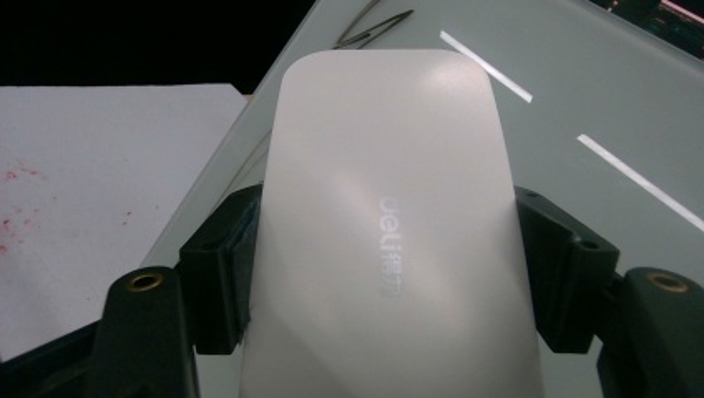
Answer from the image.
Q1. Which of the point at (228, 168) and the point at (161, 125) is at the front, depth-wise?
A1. The point at (228, 168) is the nearer one.

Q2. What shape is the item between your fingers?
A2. It is a rectangular block with rounded corners.

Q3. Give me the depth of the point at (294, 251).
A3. 8.4cm, roughly.

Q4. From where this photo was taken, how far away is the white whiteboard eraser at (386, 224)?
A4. The depth is 8.6cm.

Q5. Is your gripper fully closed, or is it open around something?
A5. Open around an object

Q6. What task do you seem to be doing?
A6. You seem to be gripping a pale, rounded block to pick it up or move it over the table.

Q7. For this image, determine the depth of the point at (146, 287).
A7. The camera is 6.3cm from the point at (146, 287).

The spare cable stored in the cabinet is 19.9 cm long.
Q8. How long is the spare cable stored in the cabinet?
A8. The spare cable is 19.9 cm long.

